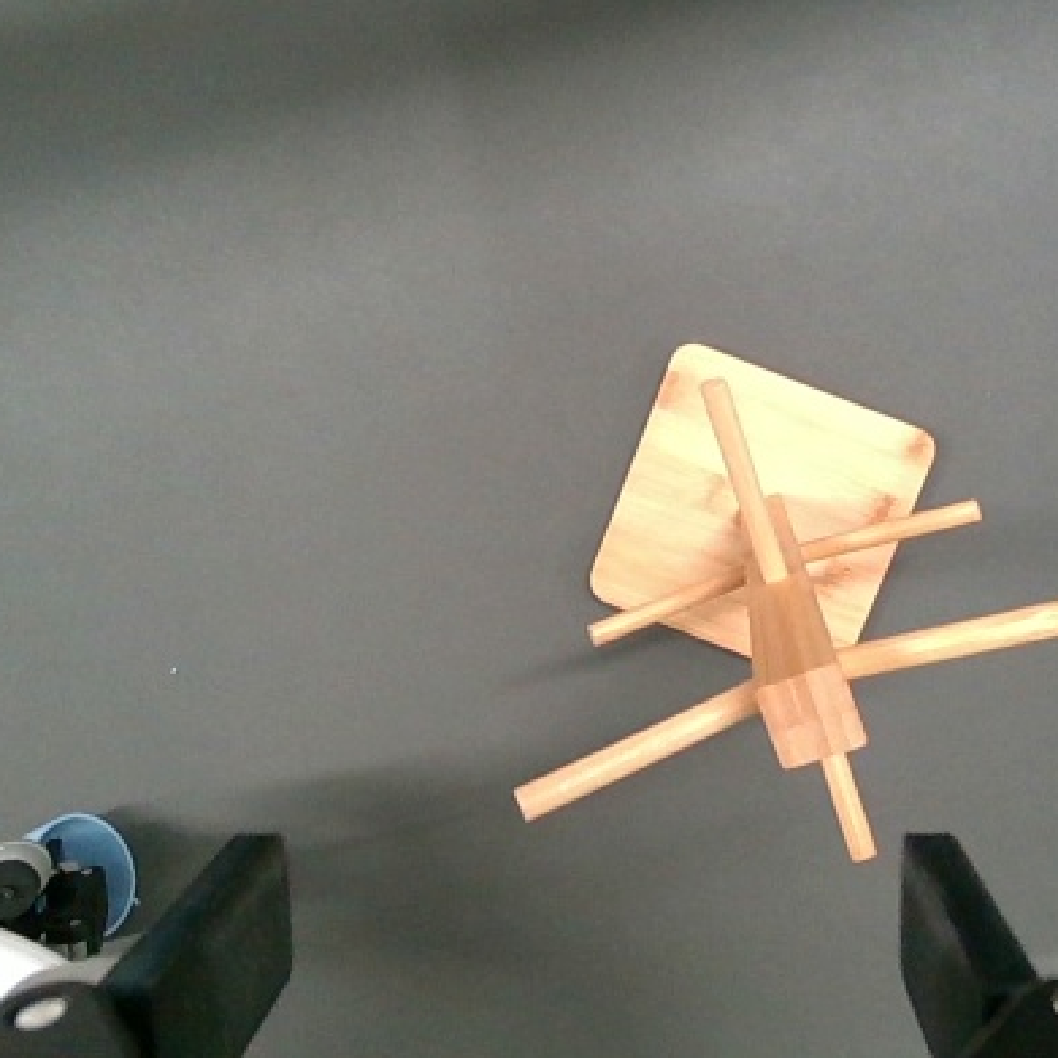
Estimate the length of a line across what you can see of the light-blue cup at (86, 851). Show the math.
Real span ≈ 7.2 cm
Edge pixels: (60, 818), (131, 907)
Span in pixels = √((131 − 60)² + (907 − 818)²) = 114 px
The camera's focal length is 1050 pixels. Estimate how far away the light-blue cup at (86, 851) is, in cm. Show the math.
Depth = focal length × real span ÷ span in pixels = 1050 × 7.2 ÷ 114 = 66.3 cm
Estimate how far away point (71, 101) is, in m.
0.62
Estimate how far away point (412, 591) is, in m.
0.64
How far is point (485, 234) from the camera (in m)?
0.61
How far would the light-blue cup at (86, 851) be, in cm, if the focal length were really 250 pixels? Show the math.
Depth = focal length × real span ÷ span in pixels = 250 × 7.2 ÷ 114 = 15.8 cm
